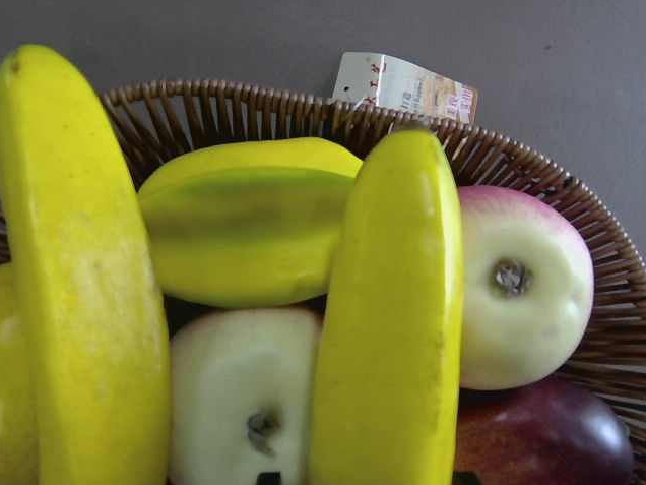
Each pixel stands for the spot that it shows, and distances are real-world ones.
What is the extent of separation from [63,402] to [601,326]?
8.47 inches

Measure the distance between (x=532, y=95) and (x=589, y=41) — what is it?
4.4 cm

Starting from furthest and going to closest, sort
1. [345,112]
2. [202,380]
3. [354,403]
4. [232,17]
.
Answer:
[232,17], [345,112], [202,380], [354,403]

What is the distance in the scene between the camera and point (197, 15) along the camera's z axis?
9.13 inches

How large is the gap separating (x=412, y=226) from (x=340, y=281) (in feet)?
0.085

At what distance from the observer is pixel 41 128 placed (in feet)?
0.460

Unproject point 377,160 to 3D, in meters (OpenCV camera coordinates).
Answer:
(0.017, -0.025, 0.144)

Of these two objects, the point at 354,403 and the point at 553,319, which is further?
the point at 553,319

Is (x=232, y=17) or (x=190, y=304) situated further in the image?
(x=232, y=17)

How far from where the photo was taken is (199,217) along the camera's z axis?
0.521 ft

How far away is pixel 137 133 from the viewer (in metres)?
0.195

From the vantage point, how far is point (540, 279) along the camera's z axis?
15.7 centimetres

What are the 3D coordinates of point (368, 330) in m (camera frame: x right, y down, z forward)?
(0.012, 0.024, 0.127)

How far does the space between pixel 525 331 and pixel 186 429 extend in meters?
0.114

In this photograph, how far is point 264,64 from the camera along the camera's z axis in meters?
0.234

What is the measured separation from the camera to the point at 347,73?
232mm

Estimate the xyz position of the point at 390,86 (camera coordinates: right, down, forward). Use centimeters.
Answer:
(3.3, -7.6, 22.9)

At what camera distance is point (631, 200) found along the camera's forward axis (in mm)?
248

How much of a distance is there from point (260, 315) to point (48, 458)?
0.236ft

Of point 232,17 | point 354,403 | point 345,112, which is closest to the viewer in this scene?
point 354,403

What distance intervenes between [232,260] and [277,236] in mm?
18

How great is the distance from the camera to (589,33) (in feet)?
0.816

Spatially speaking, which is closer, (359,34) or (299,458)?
(299,458)
